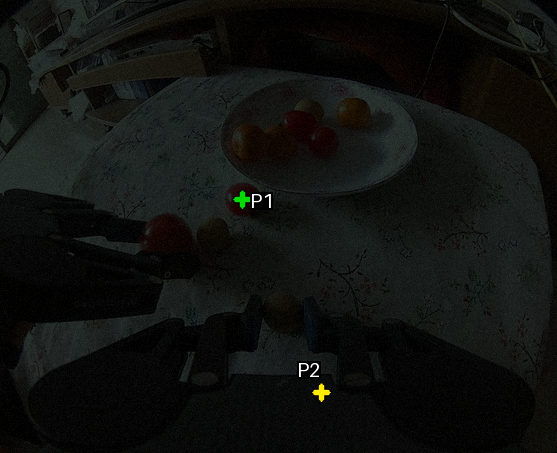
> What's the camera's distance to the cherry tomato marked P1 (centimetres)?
20
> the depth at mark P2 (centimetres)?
5
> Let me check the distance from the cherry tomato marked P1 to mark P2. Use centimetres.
16
